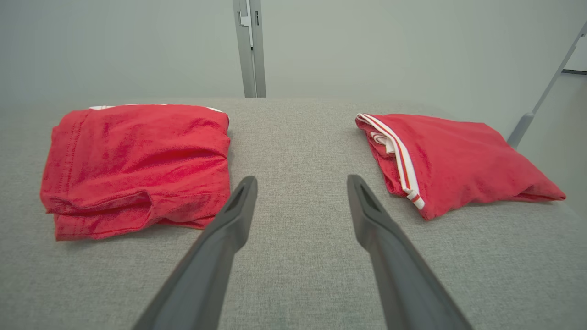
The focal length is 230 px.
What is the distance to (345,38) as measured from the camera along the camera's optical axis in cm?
63.8

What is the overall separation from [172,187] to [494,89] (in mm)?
971

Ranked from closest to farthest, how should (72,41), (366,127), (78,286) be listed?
(78,286) < (366,127) < (72,41)

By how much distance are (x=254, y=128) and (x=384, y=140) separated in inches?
7.07

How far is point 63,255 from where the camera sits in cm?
18.2

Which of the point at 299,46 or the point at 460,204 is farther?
the point at 299,46

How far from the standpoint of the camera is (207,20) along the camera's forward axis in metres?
0.618

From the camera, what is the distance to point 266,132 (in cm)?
32.5

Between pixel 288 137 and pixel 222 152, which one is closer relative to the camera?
pixel 222 152

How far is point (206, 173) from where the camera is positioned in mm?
218

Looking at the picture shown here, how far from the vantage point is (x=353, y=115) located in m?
0.381

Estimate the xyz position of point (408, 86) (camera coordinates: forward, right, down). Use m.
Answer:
(0.707, 0.368, -0.244)

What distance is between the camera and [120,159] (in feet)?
0.678

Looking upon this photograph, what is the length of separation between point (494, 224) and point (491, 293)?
7.9cm

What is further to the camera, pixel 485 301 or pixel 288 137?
pixel 288 137

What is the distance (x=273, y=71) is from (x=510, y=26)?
0.689 metres

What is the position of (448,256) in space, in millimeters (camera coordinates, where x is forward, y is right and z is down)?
(193, 137, 81)

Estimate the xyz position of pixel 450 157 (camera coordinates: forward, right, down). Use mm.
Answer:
(247, 176, -7)

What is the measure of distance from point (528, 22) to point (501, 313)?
2.737 feet

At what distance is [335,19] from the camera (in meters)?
0.611

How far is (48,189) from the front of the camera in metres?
0.174

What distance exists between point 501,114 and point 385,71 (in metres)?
0.487

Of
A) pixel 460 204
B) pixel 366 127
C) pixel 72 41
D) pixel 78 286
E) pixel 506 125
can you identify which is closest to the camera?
pixel 78 286
